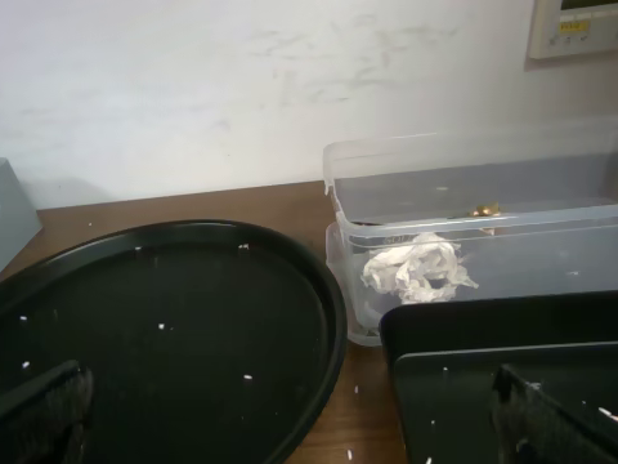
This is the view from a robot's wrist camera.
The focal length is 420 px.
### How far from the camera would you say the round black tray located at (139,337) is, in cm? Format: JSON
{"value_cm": 35.4}

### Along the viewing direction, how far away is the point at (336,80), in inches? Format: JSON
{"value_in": 22.0}

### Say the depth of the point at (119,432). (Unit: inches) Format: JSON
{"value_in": 10.9}

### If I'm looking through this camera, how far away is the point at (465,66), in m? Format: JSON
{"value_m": 0.555}

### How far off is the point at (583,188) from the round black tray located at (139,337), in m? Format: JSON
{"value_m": 0.495}

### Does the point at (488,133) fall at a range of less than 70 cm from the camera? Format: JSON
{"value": true}

